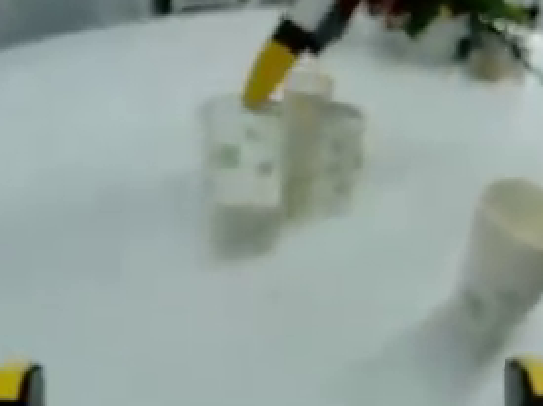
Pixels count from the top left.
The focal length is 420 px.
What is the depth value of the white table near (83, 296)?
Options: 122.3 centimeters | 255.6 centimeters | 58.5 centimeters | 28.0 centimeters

28.0 centimeters

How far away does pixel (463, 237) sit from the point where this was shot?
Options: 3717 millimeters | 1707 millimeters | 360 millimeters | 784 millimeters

360 millimeters

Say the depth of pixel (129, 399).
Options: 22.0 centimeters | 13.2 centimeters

22.0 centimeters

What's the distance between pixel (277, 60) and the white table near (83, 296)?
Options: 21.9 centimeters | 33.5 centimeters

21.9 centimeters

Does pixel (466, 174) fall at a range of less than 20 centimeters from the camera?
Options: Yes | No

No

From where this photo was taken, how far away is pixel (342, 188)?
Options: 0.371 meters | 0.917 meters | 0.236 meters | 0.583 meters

0.371 meters

